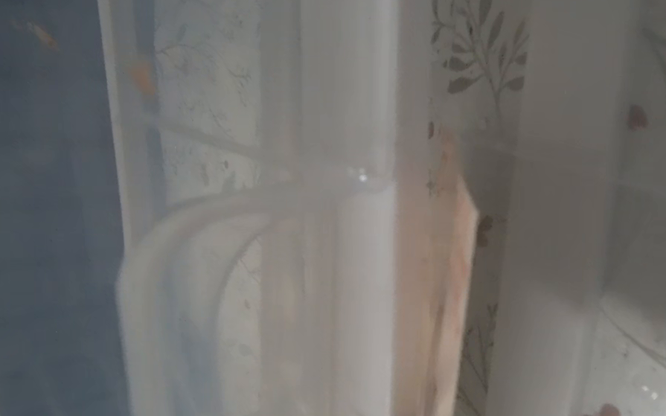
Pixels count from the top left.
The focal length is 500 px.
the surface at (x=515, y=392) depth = 14.4 cm
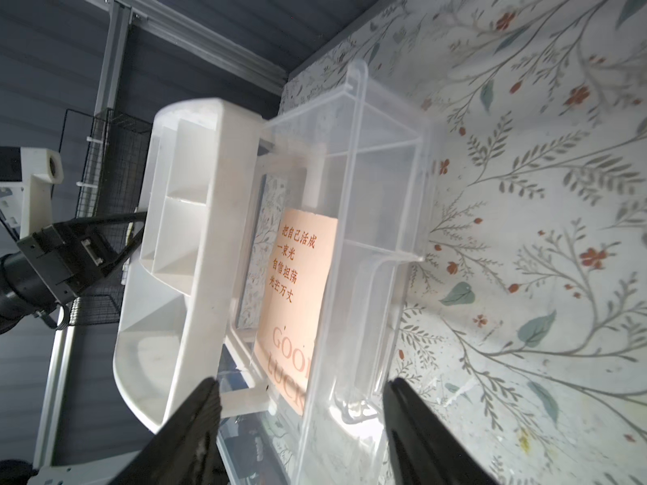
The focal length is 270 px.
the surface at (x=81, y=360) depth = 58.7 cm
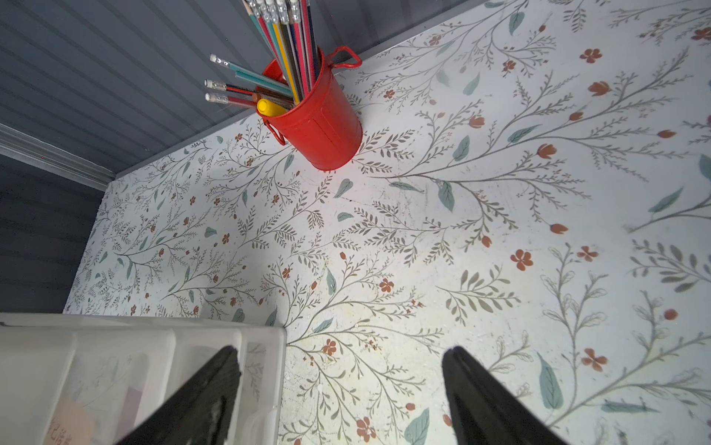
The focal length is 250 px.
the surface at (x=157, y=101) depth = 51.8 cm
